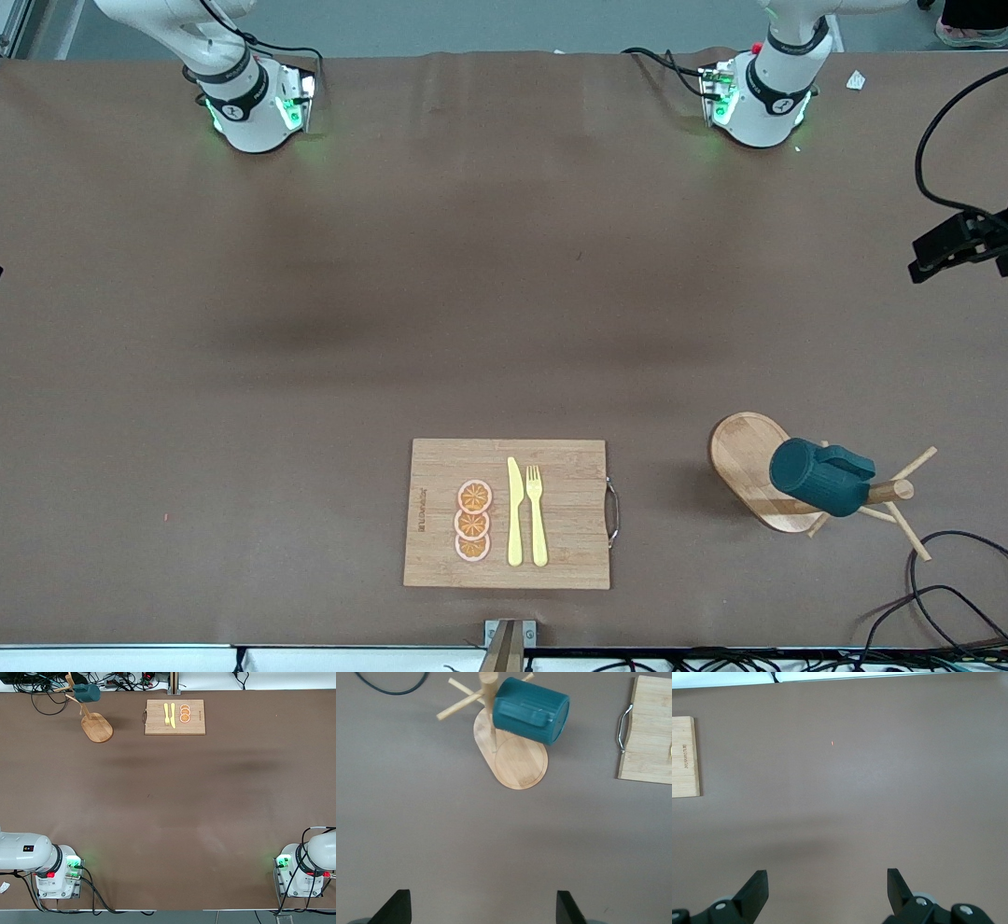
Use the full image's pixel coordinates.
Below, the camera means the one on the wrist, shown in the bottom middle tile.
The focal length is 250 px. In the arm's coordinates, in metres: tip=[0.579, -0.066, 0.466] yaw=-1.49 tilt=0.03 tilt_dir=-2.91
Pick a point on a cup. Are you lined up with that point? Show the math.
Cup: at (531, 710)
Going straight down, the gripper lands at: (494, 814)
Error right in the picture ≈ 0.060 m
Error up in the picture ≈ 0.180 m
Picture right, in the arm's axes = (cos(yaw), sin(yaw)) = (cos(-1.49), sin(-1.49)) = (0.081, -0.997)
Picture up, in the arm's axes = (-sin(yaw), cos(yaw)) = (0.997, 0.081)
Move = error right × picture right + error up × picture up = 0.060 × (0.081, -0.997) + 0.180 × (0.997, 0.081) = (0.184, -0.045) m
Goal = tip + move = (0.579, -0.066) + (0.184, -0.045) = (0.763, -0.111) m
Distance to move = √(0.184² + (-0.045)²) = 0.189 m
Lined up (within 0.02 m)? 0.189 ≥ 0.02, so no
